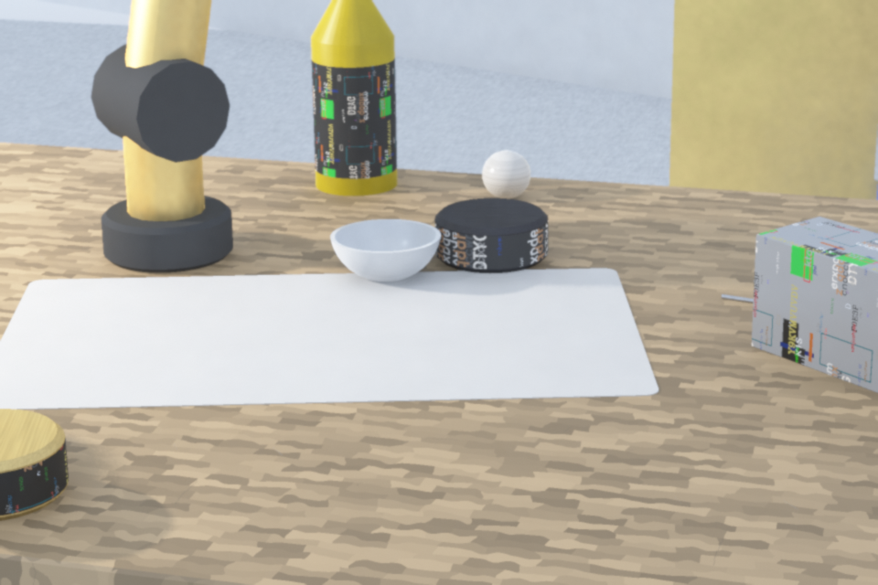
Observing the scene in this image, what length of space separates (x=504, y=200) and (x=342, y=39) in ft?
0.695

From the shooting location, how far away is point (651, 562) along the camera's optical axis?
1030 mm

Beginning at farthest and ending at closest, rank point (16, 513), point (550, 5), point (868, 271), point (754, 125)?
1. point (550, 5)
2. point (754, 125)
3. point (868, 271)
4. point (16, 513)

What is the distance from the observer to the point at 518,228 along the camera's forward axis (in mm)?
1459

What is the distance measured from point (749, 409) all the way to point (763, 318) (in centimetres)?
10.4

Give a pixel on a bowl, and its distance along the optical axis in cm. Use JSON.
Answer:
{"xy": [385, 248], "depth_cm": 149.2}

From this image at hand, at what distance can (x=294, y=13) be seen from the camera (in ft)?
19.685

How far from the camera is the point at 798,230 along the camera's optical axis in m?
1.301

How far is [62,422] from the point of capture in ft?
3.981

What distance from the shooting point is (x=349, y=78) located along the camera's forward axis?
5.342 feet

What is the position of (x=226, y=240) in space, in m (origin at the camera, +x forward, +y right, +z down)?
(1.501, -0.160, -0.039)

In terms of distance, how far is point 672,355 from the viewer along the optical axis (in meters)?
1.309

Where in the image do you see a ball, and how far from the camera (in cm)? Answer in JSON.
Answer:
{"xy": [506, 175], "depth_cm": 162.5}

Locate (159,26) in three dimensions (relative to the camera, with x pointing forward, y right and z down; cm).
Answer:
(144.1, -20.2, -19.2)

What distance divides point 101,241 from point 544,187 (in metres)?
0.377

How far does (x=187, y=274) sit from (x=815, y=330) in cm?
47.3

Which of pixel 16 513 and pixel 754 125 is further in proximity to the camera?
pixel 754 125

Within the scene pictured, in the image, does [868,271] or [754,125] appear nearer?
[868,271]

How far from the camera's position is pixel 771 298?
4.256 feet
